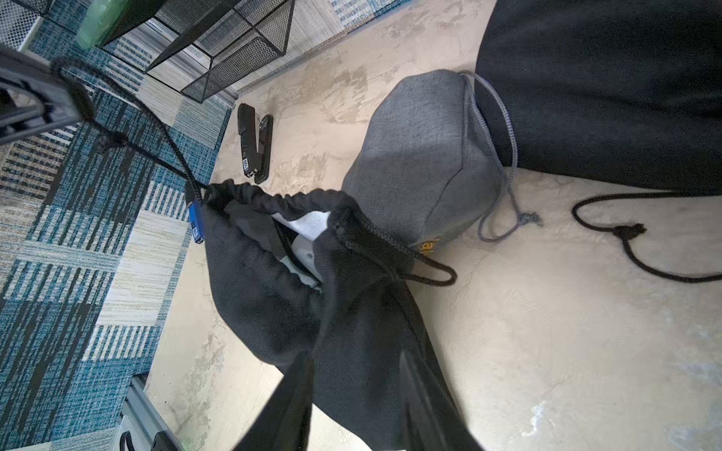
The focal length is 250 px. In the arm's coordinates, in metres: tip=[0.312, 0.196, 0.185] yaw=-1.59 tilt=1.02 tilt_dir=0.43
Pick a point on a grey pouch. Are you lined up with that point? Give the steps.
Grey pouch: at (445, 171)
Spot straight below the gripper: (470, 353)
Error right in the image ≈ 0.015 m, ignoring height (the point only appears left of the landing spot because of the viewpoint)
Error up in the image ≈ 0.136 m
Image right, in the arm's axes = (cos(yaw), sin(yaw)) = (cos(-1.59), sin(-1.59)) = (-0.019, -1.000)
Image up, in the arm's axes = (-sin(yaw), cos(yaw)) = (1.000, -0.019)
Move = error right * image right + error up * image up = 0.015 * (-0.019, -1.000) + 0.136 * (1.000, -0.019) = (0.136, -0.018) m
New position = tip + move = (0.312, 0.196) + (0.136, -0.018) = (0.448, 0.178) m
Distance to move = sqrt(0.136^2 + (-0.018)^2) = 0.137 m
Lined up (within 0.02 m)? 0.137 >= 0.02, so no
